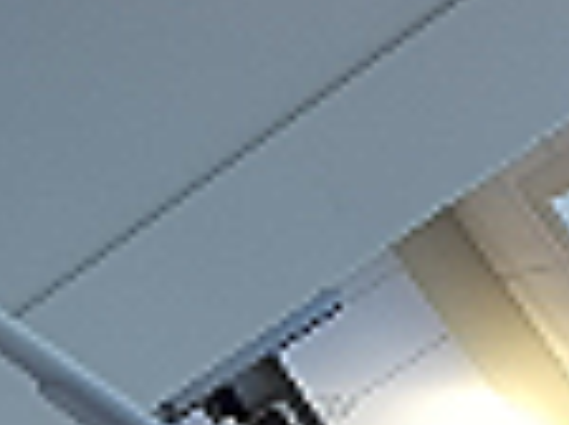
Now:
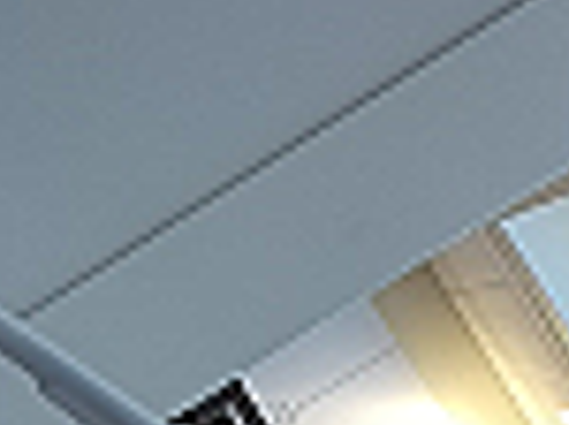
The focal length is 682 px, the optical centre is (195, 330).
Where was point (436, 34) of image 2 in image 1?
[409, 14]
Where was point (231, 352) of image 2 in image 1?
[231, 326]
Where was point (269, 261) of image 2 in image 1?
[262, 239]
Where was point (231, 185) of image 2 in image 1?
[222, 169]
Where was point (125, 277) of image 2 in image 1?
[128, 259]
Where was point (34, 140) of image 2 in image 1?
[39, 138]
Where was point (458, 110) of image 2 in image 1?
[435, 85]
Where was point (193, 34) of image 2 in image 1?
[178, 31]
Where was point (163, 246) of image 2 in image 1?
[162, 229]
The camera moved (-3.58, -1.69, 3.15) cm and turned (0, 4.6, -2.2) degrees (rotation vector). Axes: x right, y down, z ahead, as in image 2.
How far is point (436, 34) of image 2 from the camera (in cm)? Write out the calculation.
Same point in image 1: (409, 14)
Lens distortion: small
Without the rotation = (409, 14) rotated by (0, -4.6, 2.2) degrees = (362, 28)
Parallax in x = 362 − 436 = -74 px
Pixels from centre = 362 − 195 = 167 px
Depth = (focal length × move right − pixels from centre × move ahead) / parallax = (682 × (-3.58) − 167 × 3.15) / (-74) = (-2441.56 − 526.05) / (-74) = -2967.61 / (-74) = 40.1 cm
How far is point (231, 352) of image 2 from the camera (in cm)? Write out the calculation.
Same point in image 1: (231, 326)
Lens distortion: small
Without the rotation = (231, 326) rotated by (0, -4.6, 2.2) degrees = (176, 326)
Parallax in x = 176 − 231 = -55 px
Pixels from centre = 176 − 195 = -19 px
Depth = (focal length × move right − pixels from centre × move ahead) / parallax = (682 × (-3.58) − (-19) × 3.15) / (-55) = (-2441.56 − (-59.85)) / (-55) = -2381.71 / (-55) = 43.3 cm
